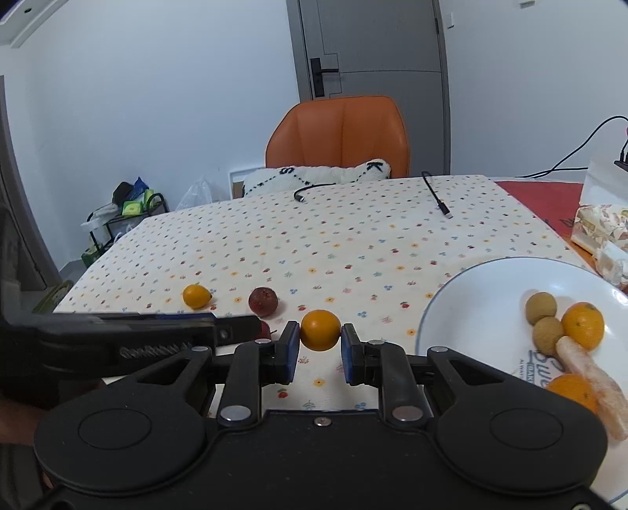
Input: Assess if the point at (562,226) is at a larger distance from the camera than the small orange at (319,330). (yes/no)
Output: yes
Input: Which has the larger depth value, the point at (455,223) or the point at (104,116)?
Output: the point at (104,116)
Input: which is deeper the point at (265,270) or the point at (241,365)
Output: the point at (265,270)
Input: For my depth test, please say which of the point at (396,433) and the point at (370,155) is the farther object.
Output: the point at (370,155)
Input: how far away is the point at (104,116) from the point at (241,365)
Answer in inches. Roughly is fine.
Output: 86 inches
